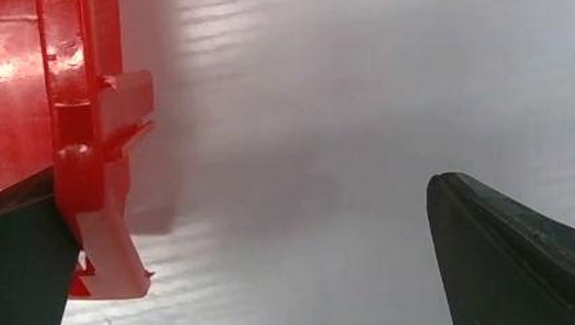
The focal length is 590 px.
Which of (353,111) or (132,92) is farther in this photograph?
(353,111)

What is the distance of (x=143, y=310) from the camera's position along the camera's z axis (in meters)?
0.204

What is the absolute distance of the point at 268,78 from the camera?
19.3cm

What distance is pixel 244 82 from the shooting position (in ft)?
0.634

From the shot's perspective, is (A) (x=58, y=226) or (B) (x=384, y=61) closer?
(A) (x=58, y=226)

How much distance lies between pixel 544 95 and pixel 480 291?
10.6cm

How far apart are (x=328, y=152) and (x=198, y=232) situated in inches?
2.02

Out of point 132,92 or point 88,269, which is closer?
point 88,269

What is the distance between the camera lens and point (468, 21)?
0.637 ft

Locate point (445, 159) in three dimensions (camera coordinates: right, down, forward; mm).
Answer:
(53, -1, 202)

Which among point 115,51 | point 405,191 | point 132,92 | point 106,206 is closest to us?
point 106,206

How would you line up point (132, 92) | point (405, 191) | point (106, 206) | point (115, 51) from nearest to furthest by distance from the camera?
point (106, 206), point (132, 92), point (115, 51), point (405, 191)

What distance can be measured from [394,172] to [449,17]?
54 millimetres

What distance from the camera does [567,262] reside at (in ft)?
0.292

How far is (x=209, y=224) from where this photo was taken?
0.658ft

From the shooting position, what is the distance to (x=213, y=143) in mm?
196

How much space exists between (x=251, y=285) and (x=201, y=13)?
9.3 centimetres

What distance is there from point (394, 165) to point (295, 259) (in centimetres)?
4.6

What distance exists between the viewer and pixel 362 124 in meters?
0.198

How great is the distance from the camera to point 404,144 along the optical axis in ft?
0.656

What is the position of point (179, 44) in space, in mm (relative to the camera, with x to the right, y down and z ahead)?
(-35, -39, 190)

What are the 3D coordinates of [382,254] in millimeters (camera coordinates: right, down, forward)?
(32, 31, 206)
